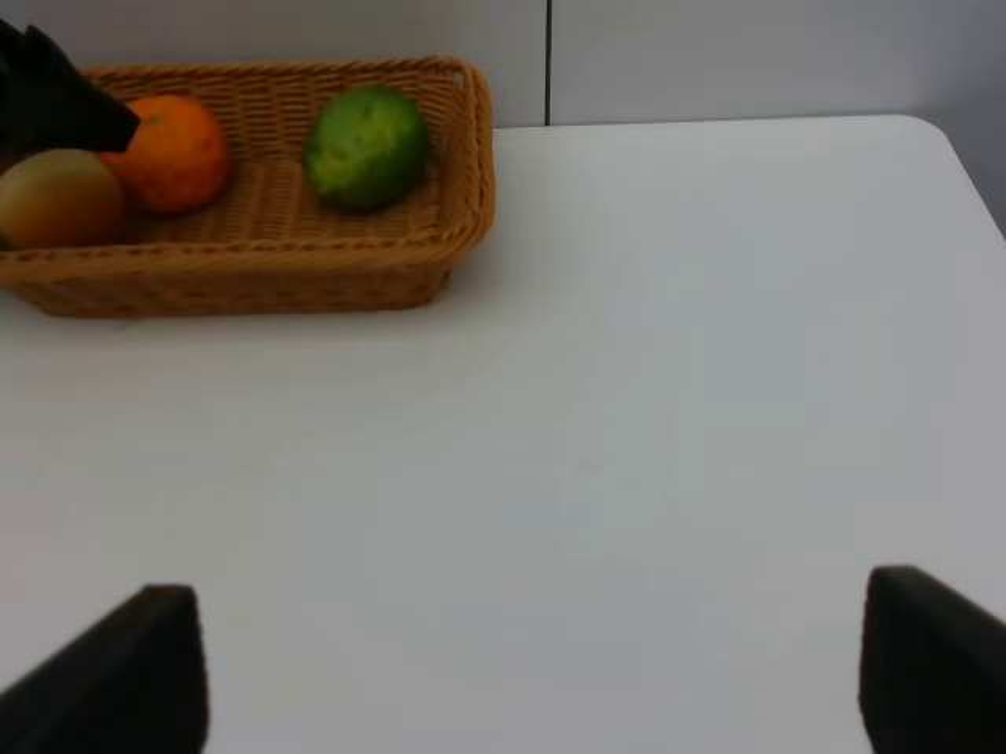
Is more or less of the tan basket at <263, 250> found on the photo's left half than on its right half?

more

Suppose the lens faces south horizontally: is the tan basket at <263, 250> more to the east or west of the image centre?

east

